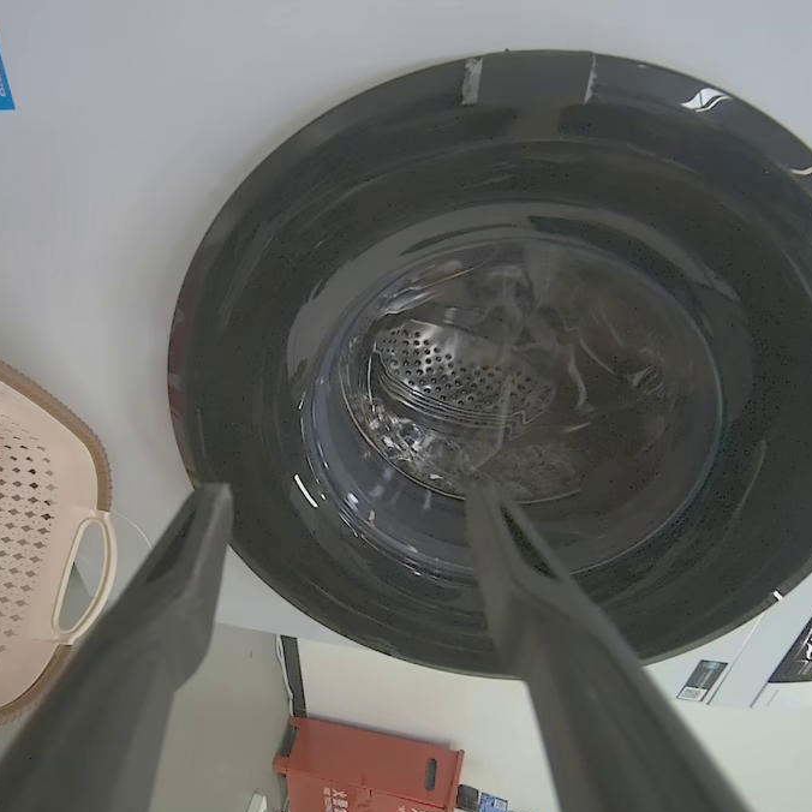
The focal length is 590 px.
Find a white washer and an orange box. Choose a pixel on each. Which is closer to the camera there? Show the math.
White washer: pixel (77, 181), depth ~ 41.9 cm
Orange box: pixel (371, 778), depth ~ 133.1 cm
Depths: 41.9 < 133.1
Closer: white washer
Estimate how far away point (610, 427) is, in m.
0.46
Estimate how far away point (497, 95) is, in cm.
29.7
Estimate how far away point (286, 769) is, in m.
1.36
